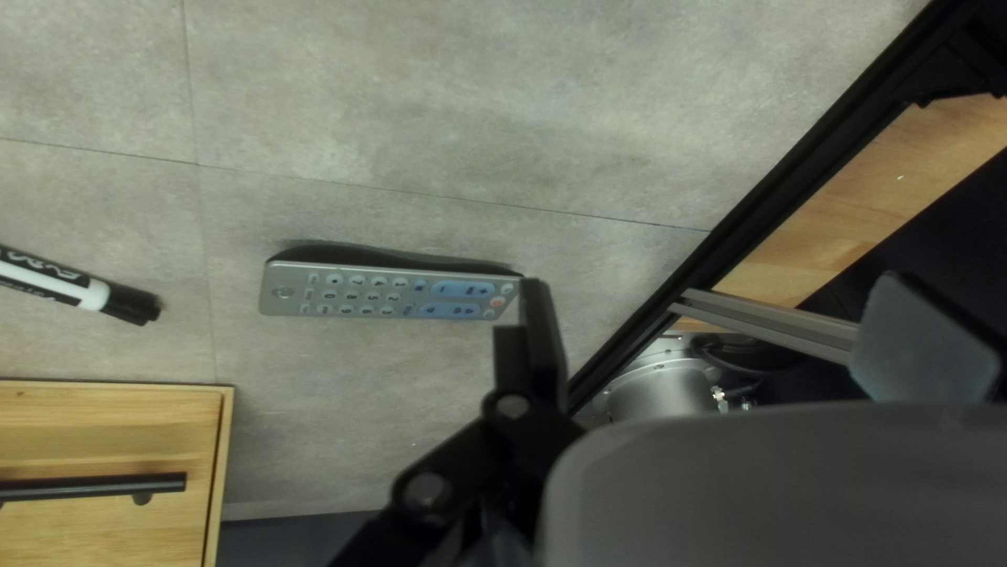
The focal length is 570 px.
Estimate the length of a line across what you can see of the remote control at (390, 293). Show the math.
Real span ≈ 3.9 cm
Opposite edges: (390, 319), (392, 254)
Apparent span = √((392 − 390)² + (319 − 254)²) = 65 px
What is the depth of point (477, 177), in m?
0.295
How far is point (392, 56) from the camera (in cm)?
23.1
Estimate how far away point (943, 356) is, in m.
0.126
